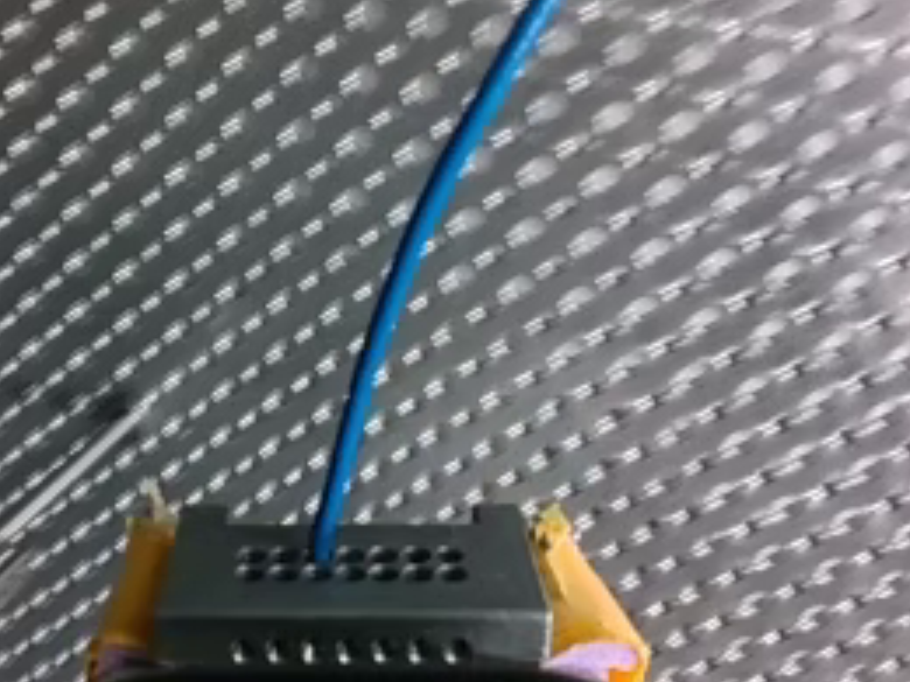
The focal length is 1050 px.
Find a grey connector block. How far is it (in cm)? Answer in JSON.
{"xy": [425, 596], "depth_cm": 11.1}
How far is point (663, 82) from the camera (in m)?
0.315
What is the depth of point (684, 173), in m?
0.324
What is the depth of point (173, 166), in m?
0.368
